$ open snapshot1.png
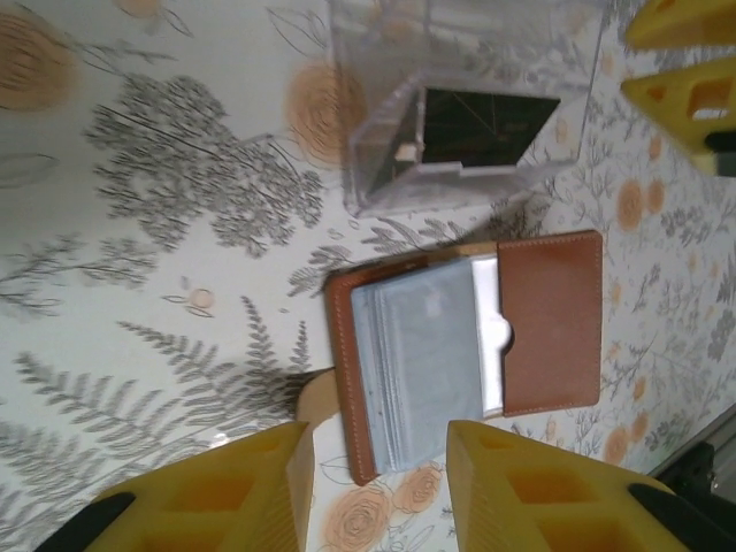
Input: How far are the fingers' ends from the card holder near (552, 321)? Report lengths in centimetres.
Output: 18.4 cm.
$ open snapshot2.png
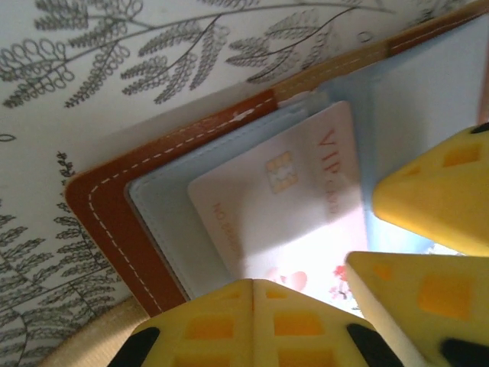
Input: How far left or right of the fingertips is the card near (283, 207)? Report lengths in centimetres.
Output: Right: 0.9 cm.
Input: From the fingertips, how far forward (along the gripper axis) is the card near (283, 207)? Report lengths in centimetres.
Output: 1.0 cm.
